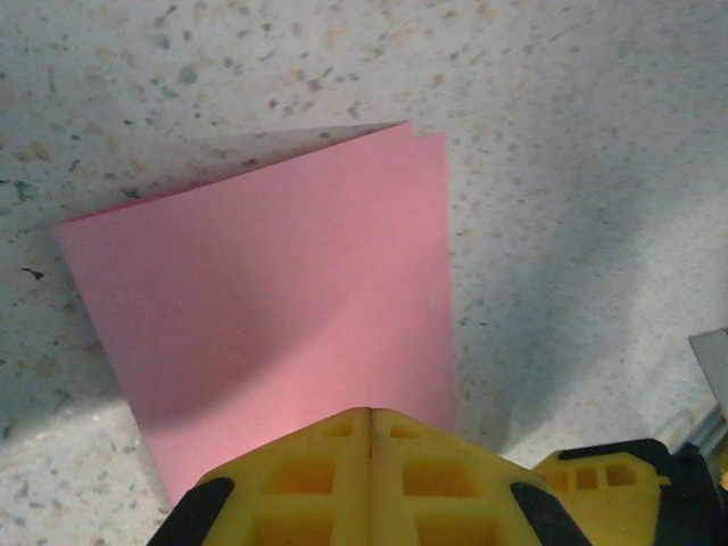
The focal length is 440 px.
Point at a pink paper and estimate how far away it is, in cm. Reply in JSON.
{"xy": [269, 300], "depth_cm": 11.2}
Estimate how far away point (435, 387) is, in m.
0.163
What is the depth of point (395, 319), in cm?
14.1
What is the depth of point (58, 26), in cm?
7.5
